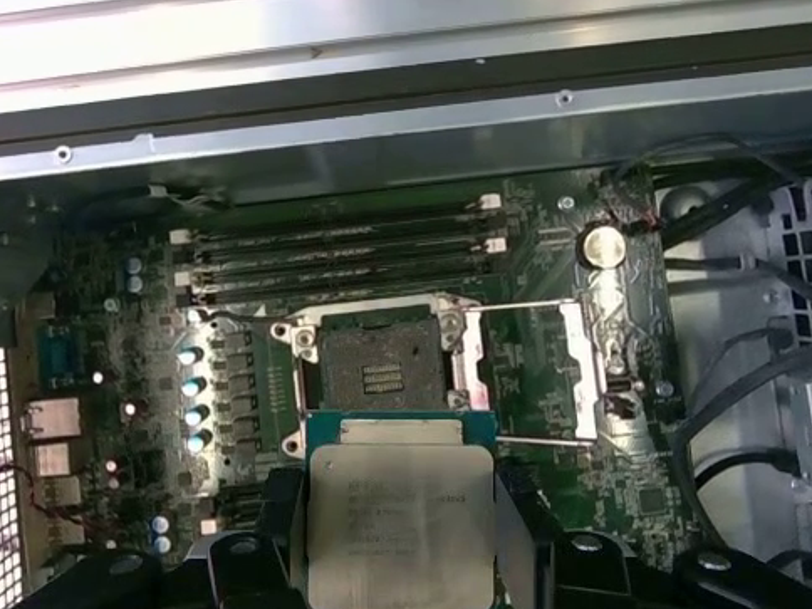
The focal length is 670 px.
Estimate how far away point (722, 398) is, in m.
0.273
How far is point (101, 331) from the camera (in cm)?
32.7
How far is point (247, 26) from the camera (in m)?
0.364
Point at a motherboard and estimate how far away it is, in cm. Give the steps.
Position in the image: (207, 321)
Edges: (37, 369), (676, 369)
Apparent size = 676 - 37 = 639 px
True size ~ 30.6 cm
Distance from the camera = focal length * true size / apparent size = 670 * 30.6 / 639 = 32.1 cm
